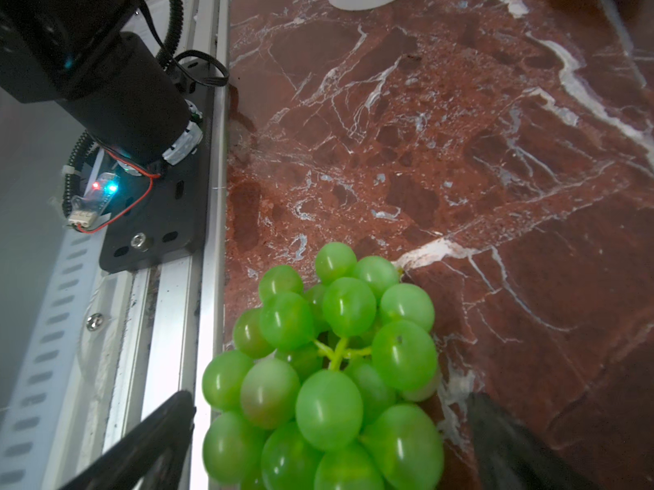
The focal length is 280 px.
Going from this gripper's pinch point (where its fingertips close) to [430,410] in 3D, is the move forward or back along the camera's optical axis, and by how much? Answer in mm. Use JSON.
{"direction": "forward", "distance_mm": 19}

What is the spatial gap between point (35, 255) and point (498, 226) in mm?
316

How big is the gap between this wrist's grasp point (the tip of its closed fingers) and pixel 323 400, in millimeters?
24

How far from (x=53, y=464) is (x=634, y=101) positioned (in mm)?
351

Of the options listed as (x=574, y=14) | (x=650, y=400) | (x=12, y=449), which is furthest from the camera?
(x=574, y=14)

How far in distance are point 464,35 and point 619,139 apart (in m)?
0.125

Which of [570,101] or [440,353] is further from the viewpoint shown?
[570,101]

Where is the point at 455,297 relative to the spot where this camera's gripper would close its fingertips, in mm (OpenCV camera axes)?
(61, -28, 35)

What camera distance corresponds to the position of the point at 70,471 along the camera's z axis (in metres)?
0.132

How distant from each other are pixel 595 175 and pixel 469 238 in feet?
0.229

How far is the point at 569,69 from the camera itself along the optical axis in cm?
17.1

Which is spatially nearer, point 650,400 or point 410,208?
point 650,400

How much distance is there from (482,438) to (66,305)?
0.239 meters

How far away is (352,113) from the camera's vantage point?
200 mm

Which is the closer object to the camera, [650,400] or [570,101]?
[650,400]

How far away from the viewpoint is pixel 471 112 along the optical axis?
6.87 inches

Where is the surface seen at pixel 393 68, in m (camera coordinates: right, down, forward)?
(0.050, -0.126, 0.211)

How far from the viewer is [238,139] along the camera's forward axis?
0.217 meters

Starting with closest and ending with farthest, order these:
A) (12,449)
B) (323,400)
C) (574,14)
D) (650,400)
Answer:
(323,400) < (650,400) < (12,449) < (574,14)

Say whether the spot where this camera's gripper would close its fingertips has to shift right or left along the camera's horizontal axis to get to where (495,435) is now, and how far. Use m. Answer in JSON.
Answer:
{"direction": "right", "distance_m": 0.049}

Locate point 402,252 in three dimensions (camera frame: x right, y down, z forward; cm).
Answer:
(4.0, 0.4, 14.5)

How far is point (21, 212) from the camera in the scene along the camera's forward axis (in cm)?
23.9

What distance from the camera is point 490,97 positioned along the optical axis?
6.92 inches

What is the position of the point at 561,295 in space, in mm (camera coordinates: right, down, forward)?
(102, 21, 120)

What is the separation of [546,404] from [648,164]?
123mm

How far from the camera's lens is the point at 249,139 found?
0.214 meters

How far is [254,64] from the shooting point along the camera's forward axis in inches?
10.22
